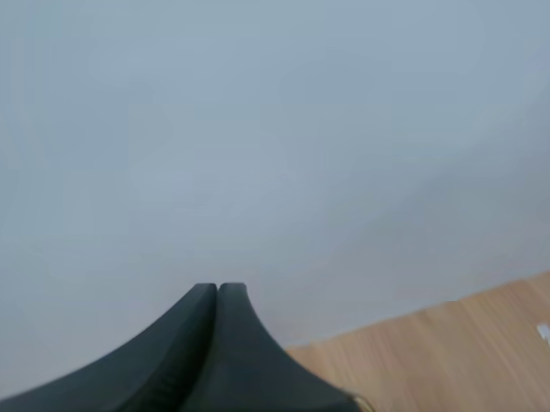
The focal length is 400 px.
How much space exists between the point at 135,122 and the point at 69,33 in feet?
0.18

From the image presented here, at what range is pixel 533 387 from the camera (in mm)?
403

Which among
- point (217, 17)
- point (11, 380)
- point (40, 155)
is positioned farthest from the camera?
point (11, 380)

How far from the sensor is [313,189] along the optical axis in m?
0.29

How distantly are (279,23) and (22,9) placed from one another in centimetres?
11.2

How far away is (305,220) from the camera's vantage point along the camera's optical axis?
0.32 meters

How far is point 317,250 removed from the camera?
35.2 centimetres

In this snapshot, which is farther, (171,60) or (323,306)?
(323,306)

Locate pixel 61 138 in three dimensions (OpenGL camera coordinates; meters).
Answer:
(-0.115, 0.036, -0.212)

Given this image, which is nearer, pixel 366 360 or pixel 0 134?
pixel 0 134

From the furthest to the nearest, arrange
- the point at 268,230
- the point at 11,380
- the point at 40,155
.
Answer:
the point at 11,380, the point at 268,230, the point at 40,155

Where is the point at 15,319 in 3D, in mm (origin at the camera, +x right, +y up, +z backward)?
(-214, -94, -321)

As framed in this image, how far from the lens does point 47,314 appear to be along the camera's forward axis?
0.33 m

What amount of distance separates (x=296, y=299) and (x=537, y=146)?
9.84 inches

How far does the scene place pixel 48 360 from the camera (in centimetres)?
37.8

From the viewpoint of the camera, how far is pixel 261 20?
195mm

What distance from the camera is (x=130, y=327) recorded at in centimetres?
37.0

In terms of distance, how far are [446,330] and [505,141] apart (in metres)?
0.25

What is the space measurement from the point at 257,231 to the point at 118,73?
0.16 metres

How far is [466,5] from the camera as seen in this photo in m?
0.22

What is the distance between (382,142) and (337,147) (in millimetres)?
33

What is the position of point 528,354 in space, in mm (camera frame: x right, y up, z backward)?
(272, -160, -424)
